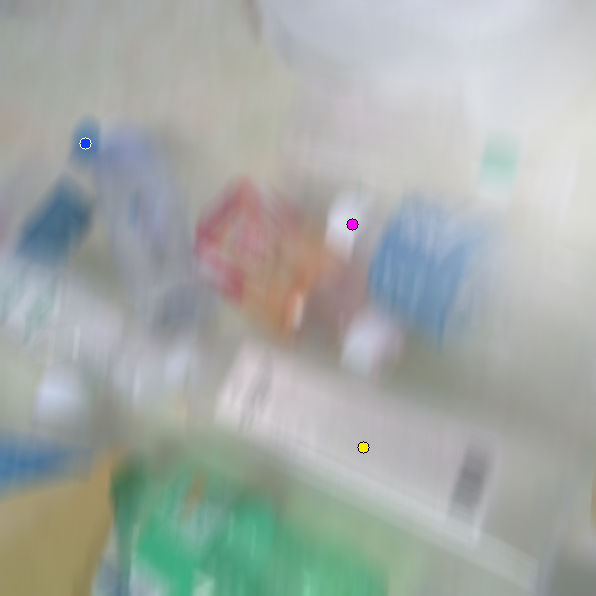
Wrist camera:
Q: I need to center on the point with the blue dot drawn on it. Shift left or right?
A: Hmm, left.
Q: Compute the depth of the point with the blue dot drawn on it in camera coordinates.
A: The depth is 376 millimetres.
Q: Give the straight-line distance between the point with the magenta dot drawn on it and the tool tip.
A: The point with the magenta dot drawn on it is 184 millimetres away.
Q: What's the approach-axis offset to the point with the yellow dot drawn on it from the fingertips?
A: It's 84 millimetres.
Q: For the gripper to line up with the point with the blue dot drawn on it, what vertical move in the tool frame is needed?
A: Jog 25 millimetres up.
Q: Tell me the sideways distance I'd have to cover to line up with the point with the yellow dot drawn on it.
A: I'd say 7 millimetres right.
